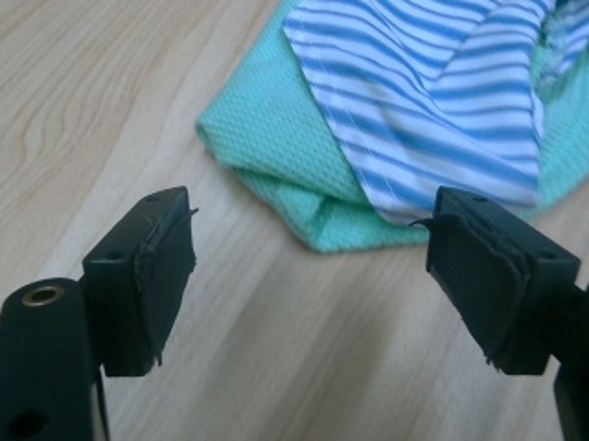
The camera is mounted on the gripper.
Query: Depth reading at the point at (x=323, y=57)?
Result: 134mm
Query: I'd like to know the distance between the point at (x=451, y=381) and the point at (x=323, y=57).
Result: 110mm
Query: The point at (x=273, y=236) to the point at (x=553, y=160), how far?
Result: 101mm
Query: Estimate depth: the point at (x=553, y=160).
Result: 141mm
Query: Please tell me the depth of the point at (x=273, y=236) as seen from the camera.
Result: 138mm
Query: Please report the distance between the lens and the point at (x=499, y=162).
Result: 118mm
